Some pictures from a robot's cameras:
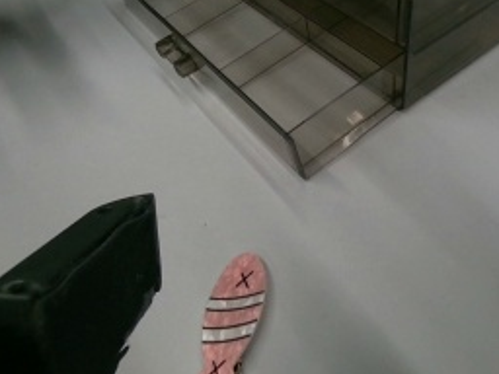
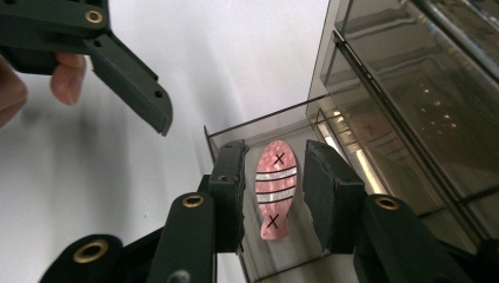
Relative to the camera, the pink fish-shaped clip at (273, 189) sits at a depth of 14 cm.
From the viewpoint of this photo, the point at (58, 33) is 9 cm away.
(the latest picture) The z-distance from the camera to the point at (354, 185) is 6 cm.
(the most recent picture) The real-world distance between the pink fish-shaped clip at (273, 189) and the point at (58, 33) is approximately 11 cm.
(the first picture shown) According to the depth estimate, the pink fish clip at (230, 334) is 17 cm from the camera.
